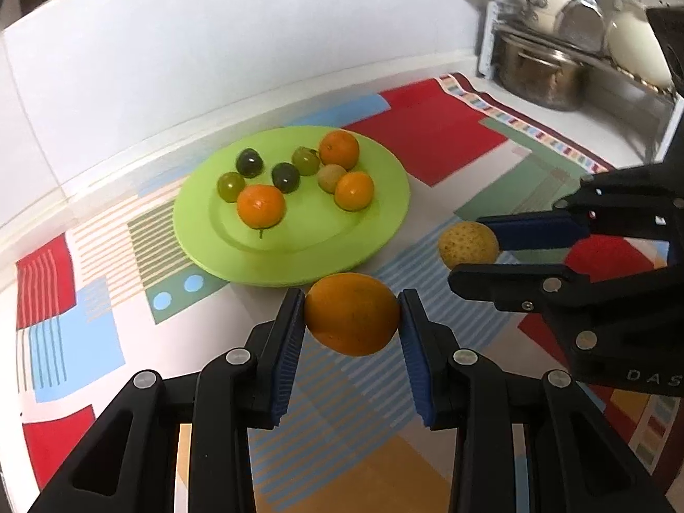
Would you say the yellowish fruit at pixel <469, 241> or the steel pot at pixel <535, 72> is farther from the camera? the steel pot
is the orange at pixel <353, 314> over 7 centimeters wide no
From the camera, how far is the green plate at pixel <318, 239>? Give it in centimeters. 25.6 centimeters
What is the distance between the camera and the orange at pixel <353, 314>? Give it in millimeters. 104 millimeters
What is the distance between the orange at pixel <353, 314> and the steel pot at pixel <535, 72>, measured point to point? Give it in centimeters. 55.6 centimeters
